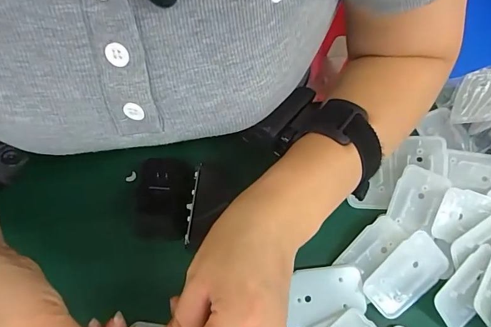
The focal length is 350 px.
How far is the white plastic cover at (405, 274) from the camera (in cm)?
28.6
